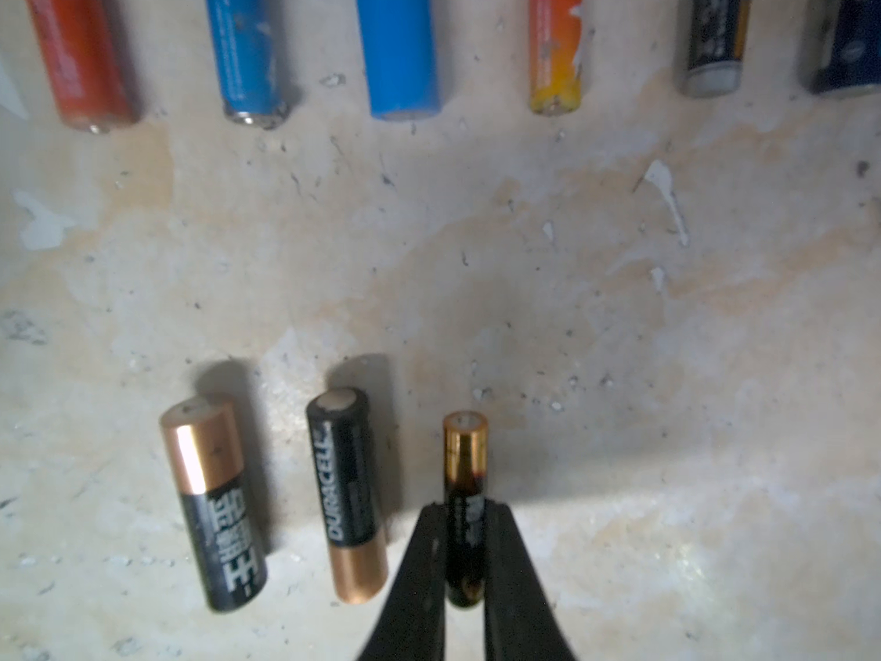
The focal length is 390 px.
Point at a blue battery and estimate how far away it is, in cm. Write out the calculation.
Pixel: (392, 40)
Edge pixels: (363, 43), (433, 36)
Apparent size = sqrt((433 - 363)**2 + (43 - 36)**2) = 70 px
Actual size ~ 1.3 cm
Depth = focal length * actual size / apparent size = 390 * 1.3 / 70 = 7.2 cm
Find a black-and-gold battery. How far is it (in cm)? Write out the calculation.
Pixel: (199, 422)
Edge pixels: (192, 398), (242, 604)
Apparent size = sqrt((242 - 192)**2 + (604 - 398)**2) = 212 px
Actual size ~ 4.8 cm
Depth = focal length * actual size / apparent size = 390 * 4.8 / 212 = 8.8 cm
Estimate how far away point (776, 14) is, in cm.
8.3
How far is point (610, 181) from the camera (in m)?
0.088
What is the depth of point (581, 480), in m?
0.107
